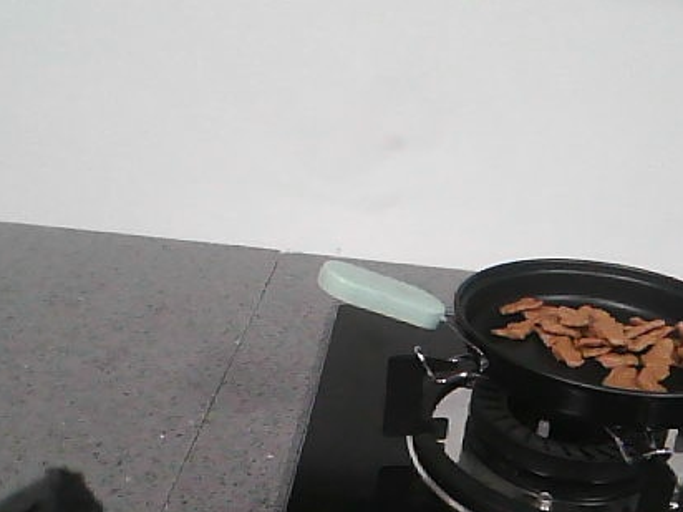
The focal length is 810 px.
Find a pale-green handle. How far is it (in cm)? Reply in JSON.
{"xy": [367, 289], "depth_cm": 37.7}
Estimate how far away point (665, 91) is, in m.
0.639
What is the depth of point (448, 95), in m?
0.644
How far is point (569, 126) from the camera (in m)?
0.654
